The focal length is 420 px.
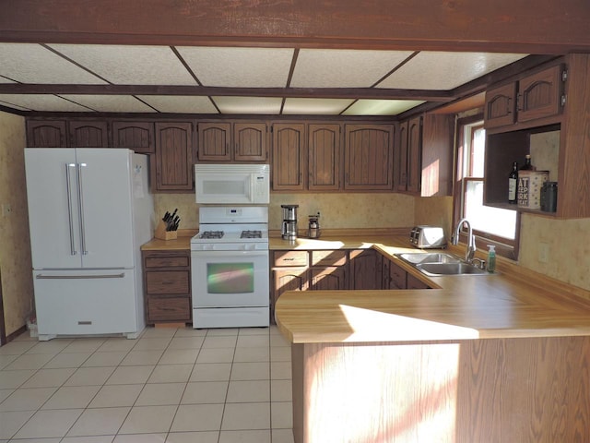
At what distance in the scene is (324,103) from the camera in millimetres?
3598

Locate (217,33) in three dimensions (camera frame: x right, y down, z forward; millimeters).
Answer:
(-288, -693, 1542)

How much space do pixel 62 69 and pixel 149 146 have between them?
69.9 inches

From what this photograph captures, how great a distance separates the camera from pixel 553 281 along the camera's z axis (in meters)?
2.42

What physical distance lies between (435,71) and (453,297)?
4.34 feet

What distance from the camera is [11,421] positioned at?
2611mm

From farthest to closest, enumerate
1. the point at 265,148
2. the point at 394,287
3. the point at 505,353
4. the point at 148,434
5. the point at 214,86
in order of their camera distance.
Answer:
the point at 265,148 > the point at 394,287 > the point at 214,86 > the point at 148,434 > the point at 505,353

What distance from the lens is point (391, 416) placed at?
1911 mm

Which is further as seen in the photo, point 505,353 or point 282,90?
point 282,90

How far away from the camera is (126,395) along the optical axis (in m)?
2.89

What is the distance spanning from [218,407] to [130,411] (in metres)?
0.56

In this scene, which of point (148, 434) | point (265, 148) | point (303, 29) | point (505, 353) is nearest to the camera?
point (303, 29)

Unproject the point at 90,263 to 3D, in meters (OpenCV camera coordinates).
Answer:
(-1.85, 0.38, 3.79)

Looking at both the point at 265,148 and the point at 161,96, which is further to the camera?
the point at 265,148

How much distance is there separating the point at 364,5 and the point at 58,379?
128 inches

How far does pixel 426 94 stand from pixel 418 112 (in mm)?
753

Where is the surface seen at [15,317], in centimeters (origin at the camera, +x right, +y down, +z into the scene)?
(-263, 91, 393)

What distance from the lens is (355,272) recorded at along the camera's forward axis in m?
4.15

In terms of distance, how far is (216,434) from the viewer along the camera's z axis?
245cm

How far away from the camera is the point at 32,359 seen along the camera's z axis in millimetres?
3475

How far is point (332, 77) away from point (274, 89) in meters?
0.48

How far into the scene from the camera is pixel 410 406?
6.28 feet

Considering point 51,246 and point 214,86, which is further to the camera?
point 51,246
